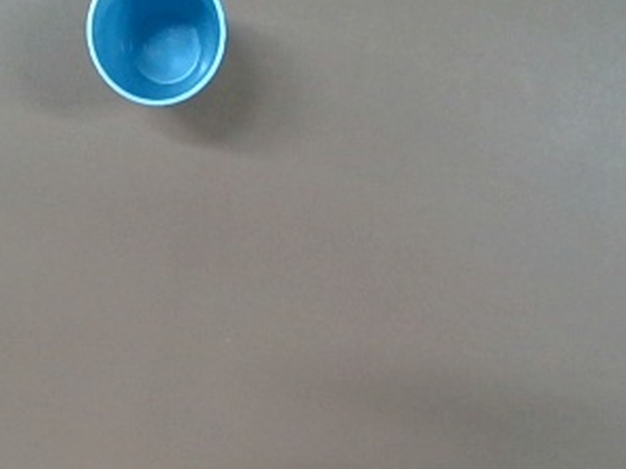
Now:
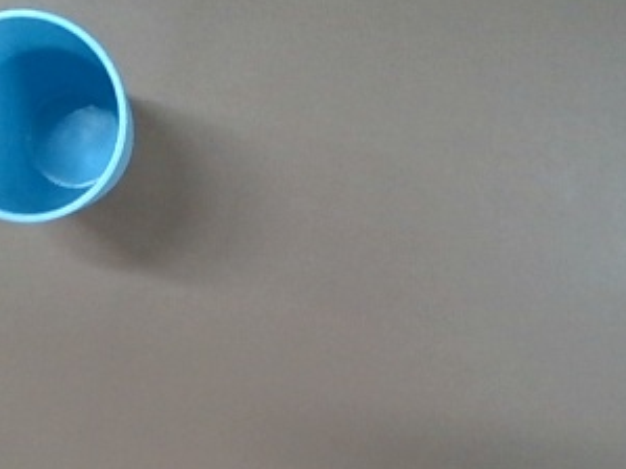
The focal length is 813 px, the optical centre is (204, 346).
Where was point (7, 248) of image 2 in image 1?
[115, 130]
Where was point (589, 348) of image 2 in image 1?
[540, 199]
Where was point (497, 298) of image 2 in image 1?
[474, 163]
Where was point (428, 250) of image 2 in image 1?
[424, 127]
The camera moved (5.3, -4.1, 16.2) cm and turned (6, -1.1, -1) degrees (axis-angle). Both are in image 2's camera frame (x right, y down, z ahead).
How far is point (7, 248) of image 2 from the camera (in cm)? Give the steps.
Same point in image 1: (115, 130)
Lens distortion: small
With the camera's turn undone = (115, 130) rotated by (-6, 1.1, 1) degrees = (136, 218)
Parallax in x = 136 - 7 = 129 px
Pixels from centre = 136 - 204 = -68 px
Depth = (focal length · move right - pixels from centre · move ahead) / parallax = (813 · 5.3 - (-68) · 16.2) / 129 = (4308.9 - (-1101.6)) / 129 = 5410.5 / 129 = 41.9 cm
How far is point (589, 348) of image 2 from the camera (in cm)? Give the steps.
Same point in image 1: (540, 199)
Lens distortion: small
With the camera's turn undone = (540, 199) rotated by (-6, 1.1, 1) degrees = (556, 291)
Parallax in y = 291 - 348 = -57 px
Pixels from centre = 291 - 346 = -55 px
Depth = (focal length · move down - pixels from centre · move ahead) / parallax = (813 · (-4.1) - (-55) · 16.2) / (-57) = (-3333.3 - (-891)) / (-57) = -2442.3 / (-57) = 42.8 cm
